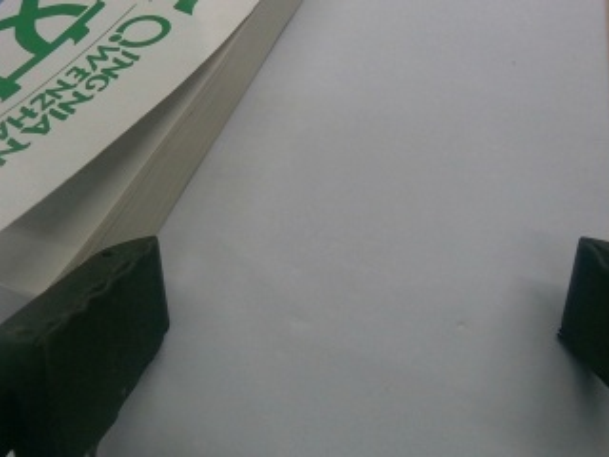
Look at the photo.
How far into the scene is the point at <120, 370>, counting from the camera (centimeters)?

7.2 cm

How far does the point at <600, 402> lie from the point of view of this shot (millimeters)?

78 mm

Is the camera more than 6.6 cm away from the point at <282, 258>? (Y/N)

Y

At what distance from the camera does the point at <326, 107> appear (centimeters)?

12.9 cm

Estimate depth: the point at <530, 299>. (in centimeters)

9.8 cm

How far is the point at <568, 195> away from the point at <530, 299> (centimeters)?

3.3 cm

